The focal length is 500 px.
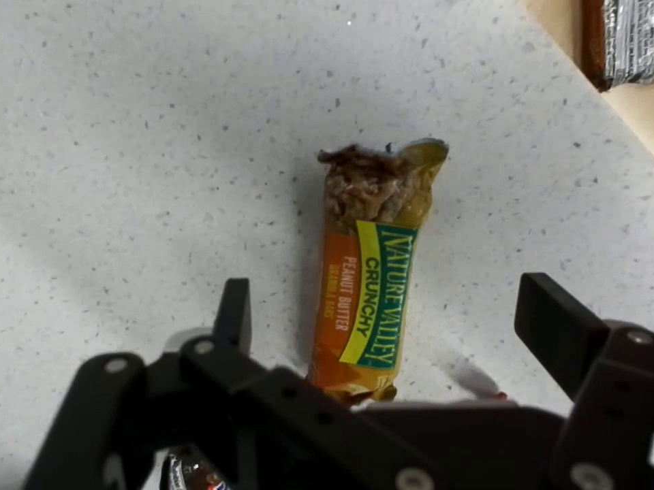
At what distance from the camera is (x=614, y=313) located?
0.735ft

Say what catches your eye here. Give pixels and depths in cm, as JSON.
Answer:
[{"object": "Nature Valley bar", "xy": [364, 293], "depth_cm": 20.8}]

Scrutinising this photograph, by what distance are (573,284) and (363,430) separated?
0.570ft

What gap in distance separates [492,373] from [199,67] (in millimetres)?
194

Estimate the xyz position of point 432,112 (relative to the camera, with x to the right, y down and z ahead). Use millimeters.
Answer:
(43, -54, 206)

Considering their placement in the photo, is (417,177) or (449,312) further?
(449,312)

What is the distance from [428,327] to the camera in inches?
9.37

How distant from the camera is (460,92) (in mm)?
203

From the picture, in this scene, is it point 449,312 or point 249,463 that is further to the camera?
point 449,312

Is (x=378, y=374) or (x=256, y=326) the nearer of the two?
(x=378, y=374)

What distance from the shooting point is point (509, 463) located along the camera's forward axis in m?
0.084

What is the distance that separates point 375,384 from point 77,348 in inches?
6.62

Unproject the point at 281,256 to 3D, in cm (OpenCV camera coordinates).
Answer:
(-2.2, 0.6, 23.6)

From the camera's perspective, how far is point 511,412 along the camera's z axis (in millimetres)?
96

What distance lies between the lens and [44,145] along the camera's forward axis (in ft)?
0.766

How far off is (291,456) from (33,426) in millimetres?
283

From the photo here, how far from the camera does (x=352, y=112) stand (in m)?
0.210

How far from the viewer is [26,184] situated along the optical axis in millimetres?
242
